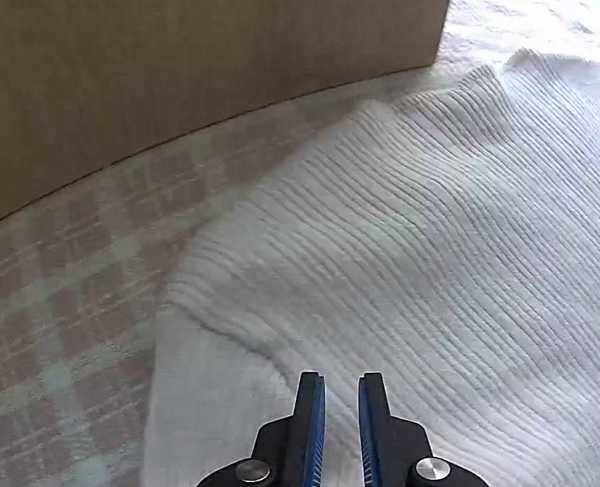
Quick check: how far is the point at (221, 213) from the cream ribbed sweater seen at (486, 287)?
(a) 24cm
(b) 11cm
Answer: b
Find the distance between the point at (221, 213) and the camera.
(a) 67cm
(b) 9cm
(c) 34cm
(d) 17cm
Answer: d
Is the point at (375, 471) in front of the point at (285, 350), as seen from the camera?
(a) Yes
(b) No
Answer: a
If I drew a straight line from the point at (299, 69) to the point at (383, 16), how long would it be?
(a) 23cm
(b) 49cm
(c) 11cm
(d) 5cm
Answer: d
